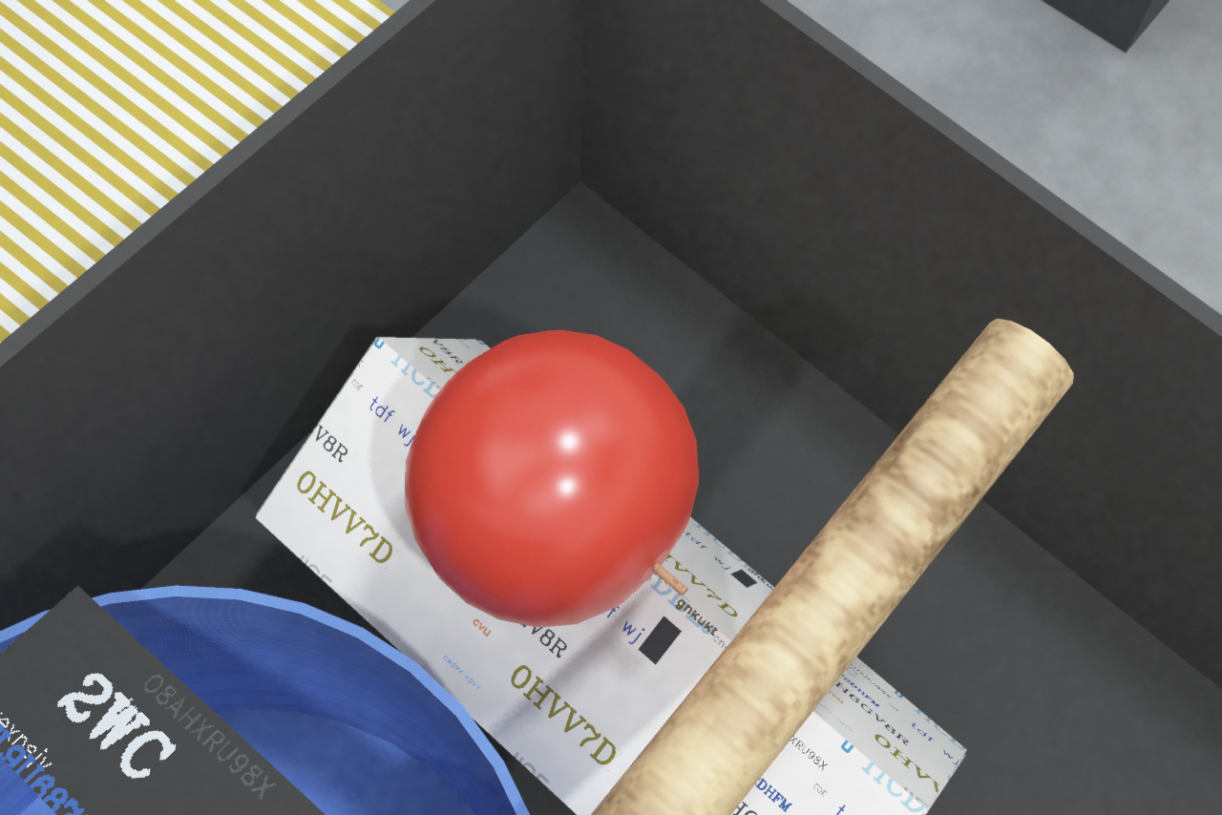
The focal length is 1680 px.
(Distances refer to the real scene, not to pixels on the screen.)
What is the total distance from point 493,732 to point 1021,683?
186 millimetres

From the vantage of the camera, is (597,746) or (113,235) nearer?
(597,746)

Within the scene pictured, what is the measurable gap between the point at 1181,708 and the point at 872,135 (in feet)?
0.748

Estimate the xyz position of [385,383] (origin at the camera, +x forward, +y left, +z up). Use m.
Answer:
(0.499, 0.067, 0.007)

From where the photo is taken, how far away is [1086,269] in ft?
1.474

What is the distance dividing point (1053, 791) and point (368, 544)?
23.7 cm

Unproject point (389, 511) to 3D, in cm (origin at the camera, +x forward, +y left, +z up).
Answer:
(49.9, 6.6, -3.1)

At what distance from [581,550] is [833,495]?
20.0 cm

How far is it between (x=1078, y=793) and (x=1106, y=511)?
0.094 meters

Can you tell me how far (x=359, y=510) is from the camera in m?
0.503

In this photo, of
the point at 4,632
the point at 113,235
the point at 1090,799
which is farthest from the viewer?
the point at 113,235

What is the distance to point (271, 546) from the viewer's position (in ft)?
1.886

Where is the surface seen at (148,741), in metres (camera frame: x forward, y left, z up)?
(0.361, 0.099, -0.072)

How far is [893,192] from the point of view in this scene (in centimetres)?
48.9

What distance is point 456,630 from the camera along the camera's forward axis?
19.39 inches

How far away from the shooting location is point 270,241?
48.2 centimetres

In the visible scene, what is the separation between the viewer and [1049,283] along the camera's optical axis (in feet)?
1.529

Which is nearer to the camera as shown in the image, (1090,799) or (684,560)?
(684,560)

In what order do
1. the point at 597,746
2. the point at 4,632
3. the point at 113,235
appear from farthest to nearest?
the point at 113,235 → the point at 597,746 → the point at 4,632

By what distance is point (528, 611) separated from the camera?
0.420m

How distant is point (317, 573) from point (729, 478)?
0.511 ft

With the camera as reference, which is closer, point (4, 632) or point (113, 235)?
point (4, 632)

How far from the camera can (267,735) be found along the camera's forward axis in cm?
54.4
